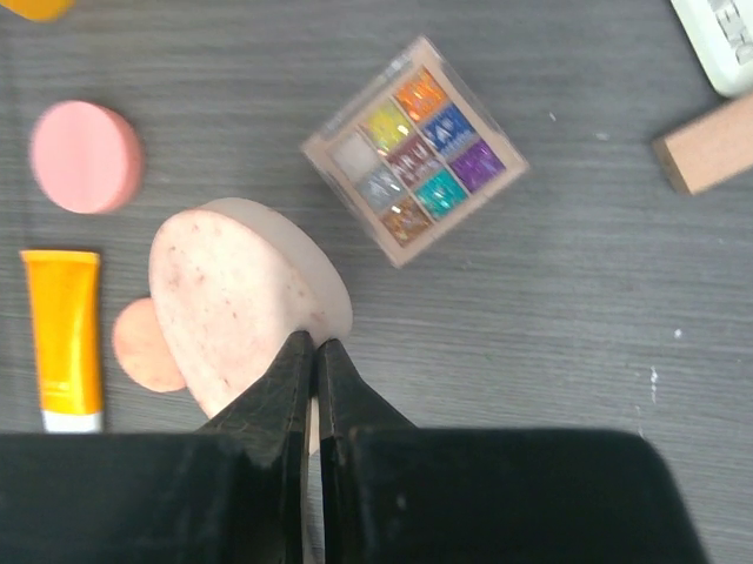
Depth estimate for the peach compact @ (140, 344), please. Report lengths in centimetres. From where the picture was taken, the peach compact @ (140, 344) is about 27.6cm away.
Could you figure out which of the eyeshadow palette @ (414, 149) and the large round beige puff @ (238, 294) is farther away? Comparing the large round beige puff @ (238, 294) and the eyeshadow palette @ (414, 149), the more distant object is the eyeshadow palette.
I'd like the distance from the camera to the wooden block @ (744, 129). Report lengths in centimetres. The distance from the camera to the wooden block @ (744, 129) is 18.7cm.
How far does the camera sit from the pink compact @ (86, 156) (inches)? The pink compact @ (86, 156) sits 9.9in from the camera.
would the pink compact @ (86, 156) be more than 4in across No
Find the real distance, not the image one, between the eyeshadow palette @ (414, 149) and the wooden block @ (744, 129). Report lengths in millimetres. A string stretched from the eyeshadow palette @ (414, 149) to the wooden block @ (744, 129) would measure 122mm.
